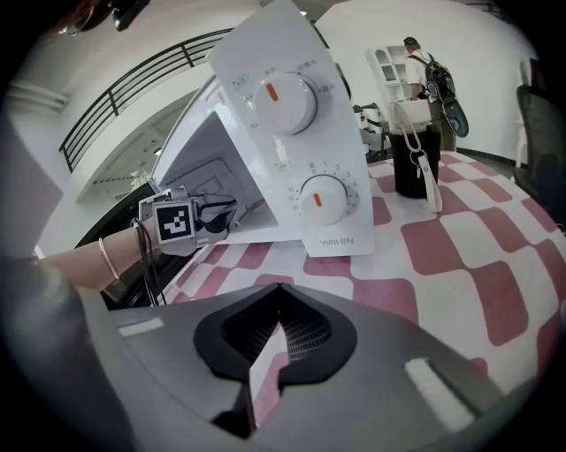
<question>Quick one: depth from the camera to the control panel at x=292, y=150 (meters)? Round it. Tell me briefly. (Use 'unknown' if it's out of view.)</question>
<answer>Around 0.09 m.</answer>
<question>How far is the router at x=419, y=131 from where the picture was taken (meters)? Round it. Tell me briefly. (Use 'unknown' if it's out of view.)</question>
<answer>unknown</answer>
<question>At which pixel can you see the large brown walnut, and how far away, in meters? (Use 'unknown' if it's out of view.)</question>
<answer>unknown</answer>
